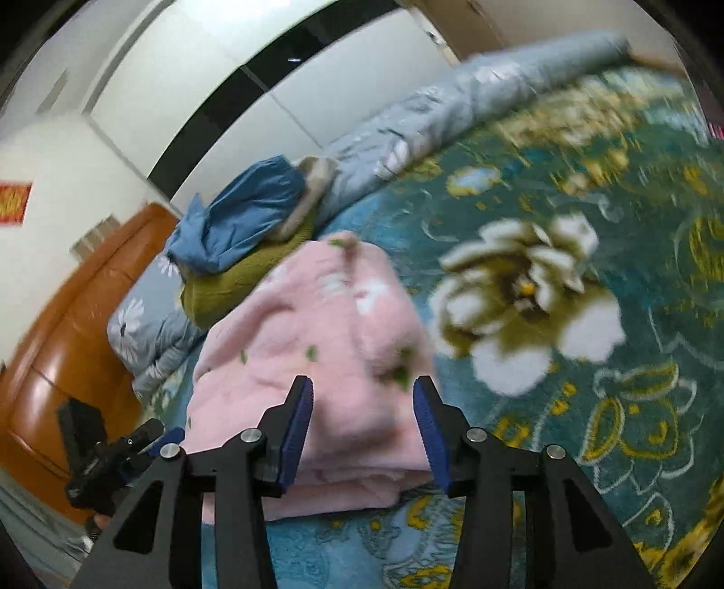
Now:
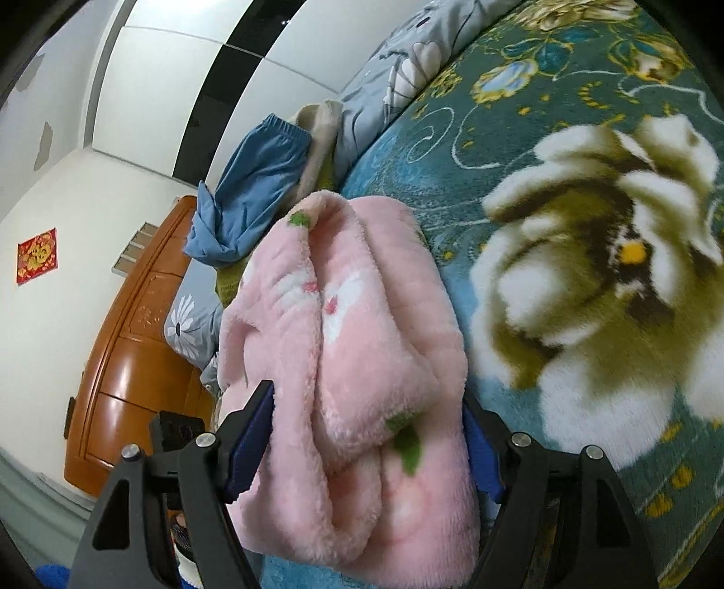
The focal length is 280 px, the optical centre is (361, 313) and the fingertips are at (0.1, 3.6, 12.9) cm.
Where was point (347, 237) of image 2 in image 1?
[364, 262]
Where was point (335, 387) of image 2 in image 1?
[372, 333]
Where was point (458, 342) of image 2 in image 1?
[423, 331]
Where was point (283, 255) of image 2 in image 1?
[329, 261]
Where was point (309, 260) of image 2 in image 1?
[345, 268]
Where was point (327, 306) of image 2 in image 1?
[357, 295]
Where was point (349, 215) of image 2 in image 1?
[363, 250]
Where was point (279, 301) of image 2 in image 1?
[322, 288]
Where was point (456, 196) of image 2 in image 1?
[422, 255]
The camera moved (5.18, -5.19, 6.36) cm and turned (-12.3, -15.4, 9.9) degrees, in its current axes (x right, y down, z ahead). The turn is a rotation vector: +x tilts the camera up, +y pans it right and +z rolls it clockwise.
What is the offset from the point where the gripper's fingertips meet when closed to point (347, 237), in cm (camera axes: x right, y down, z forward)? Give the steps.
Match in image 1: (364, 262)
Lens distortion: small
With the camera's turn undone = (364, 262) rotated by (12.3, 15.4, -9.9) degrees = (429, 186)
Disparity in x = 429 - 347 = 82 px
Pixels from centre = 429 - 361 = 68 px
Depth = (focal length × move right - pixels from centre × move ahead) / disparity = (280 × 5.18 - 68 × 6.36) / 82 = (1450.4 - 432.48) / 82 = 1017.92 / 82 = 12.4 cm
Right of the camera = (x - centre x) × depth / focal length = (347 - 361) × 12.4 / 280 = -0.6 cm
Down from the camera = (y - centre y) × depth / focal length = (237 - 313) × 12.4 / 280 = -3.4 cm
Offset = (right, down, depth) - fingertips = (-0.6, -3.4, 12.4) - (0.1, 3.6, 12.9) = (-0.7, -7.0, -0.5) cm
Between the fingers? no
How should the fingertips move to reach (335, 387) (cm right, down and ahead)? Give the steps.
Match in image 1: (372, 333)
Lens distortion: small
With the camera's turn undone = (372, 333) rotated by (12.3, 15.4, -9.9) degrees = (449, 263)
Disparity in y = 263 - 387 = -124 px
Pixels from centre = 263 - 313 = -50 px
Depth = (focal length × move down - pixels from centre × move ahead) / disparity = (280 × (-5.19) - (-50) × 6.36) / (-124) = (-1453.2 - (-318)) / (-124) = -1135.2 / (-124) = 9.2 cm
Right of the camera = (x - centre x) × depth / focal length = (335 - 361) × 9.2 / 280 = -0.9 cm
Down from the camera = (y - centre y) × depth / focal length = (387 - 313) × 9.2 / 280 = 2.4 cm
Offset = (right, down, depth) - fingertips = (-0.9, 2.4, 9.2) - (0.1, 3.6, 12.9) = (-1.0, -1.2, -3.7) cm
Between the fingers? no
